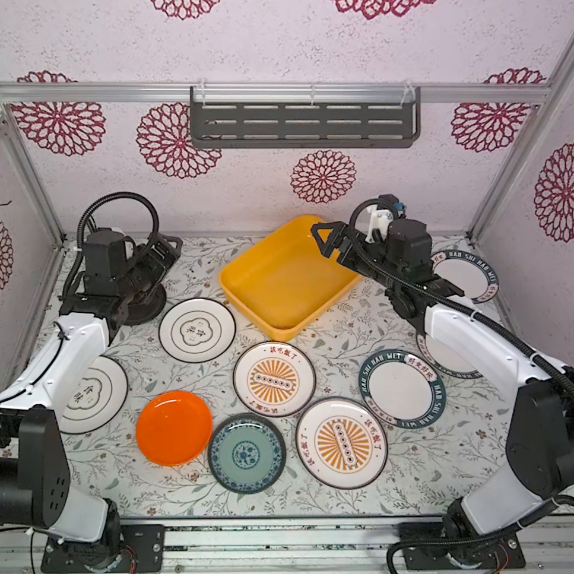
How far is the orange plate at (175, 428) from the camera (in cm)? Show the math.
Actual span ≈ 15.8 cm
Edges: (148, 401), (202, 455)
Span in the image = √((202 − 148)² + (455 − 401)²) = 76 px
Focal length ≈ 440 px
Distance from the camera = focal length × actual span ÷ span in the image = 440 × 15.8 ÷ 76 = 91.5 cm
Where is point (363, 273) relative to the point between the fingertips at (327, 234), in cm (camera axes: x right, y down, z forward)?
4.6, 7.7, -9.0
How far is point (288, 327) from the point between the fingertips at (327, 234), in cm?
23.1
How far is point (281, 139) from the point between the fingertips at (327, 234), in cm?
25.1
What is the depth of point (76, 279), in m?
0.672
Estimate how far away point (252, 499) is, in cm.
80.8
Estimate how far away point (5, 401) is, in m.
0.463
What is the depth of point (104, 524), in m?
0.652
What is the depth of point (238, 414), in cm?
90.9
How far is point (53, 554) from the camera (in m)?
0.746
